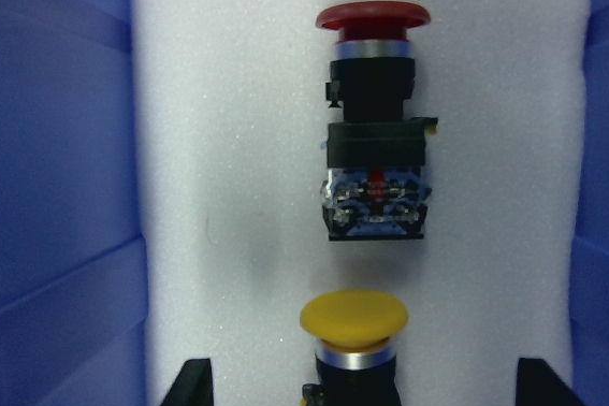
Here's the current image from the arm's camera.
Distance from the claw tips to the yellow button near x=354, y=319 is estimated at 0.02 m.
